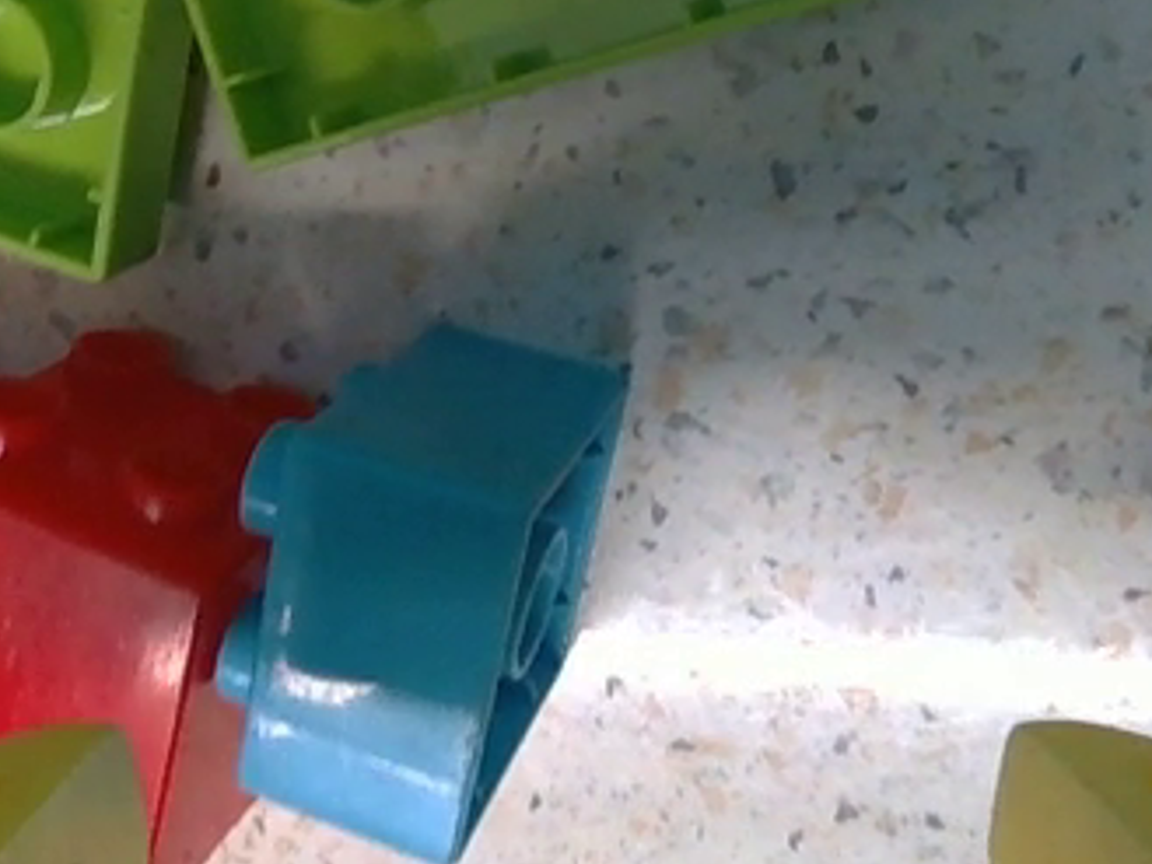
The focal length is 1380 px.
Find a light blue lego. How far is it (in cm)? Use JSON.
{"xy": [425, 512], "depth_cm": 10.0}
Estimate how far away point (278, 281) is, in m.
0.13
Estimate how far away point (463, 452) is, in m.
0.10
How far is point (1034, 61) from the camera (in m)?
0.11
